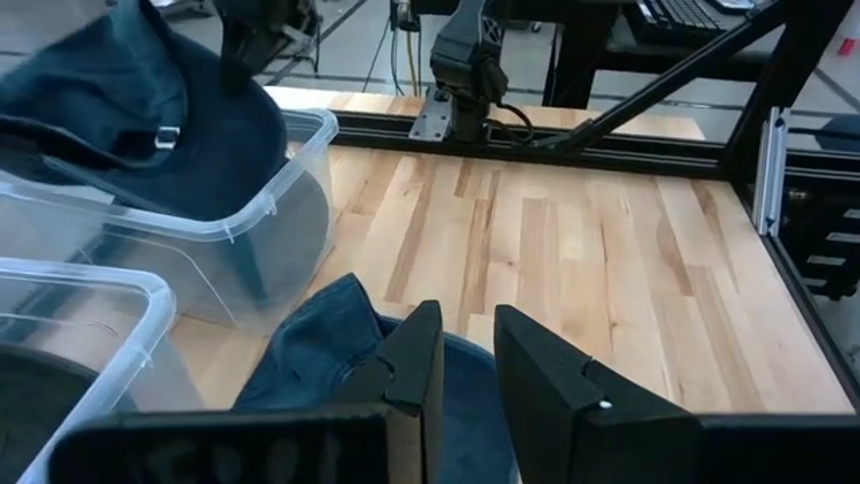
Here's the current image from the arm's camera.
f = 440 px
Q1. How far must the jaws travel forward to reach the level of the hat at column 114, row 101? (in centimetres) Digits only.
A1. 27.9

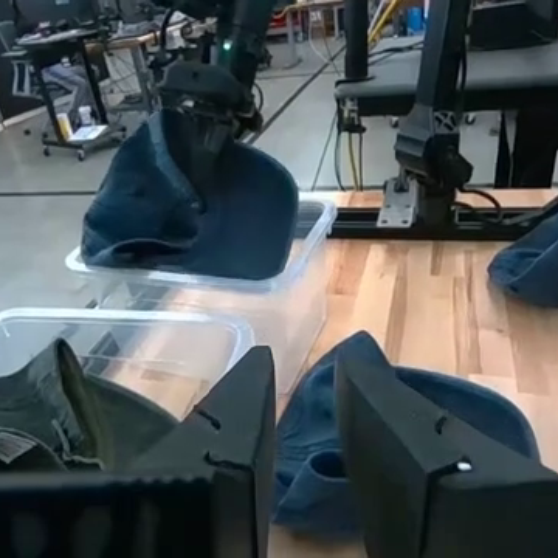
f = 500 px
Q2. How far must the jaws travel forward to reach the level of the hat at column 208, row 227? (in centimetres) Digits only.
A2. 39.5

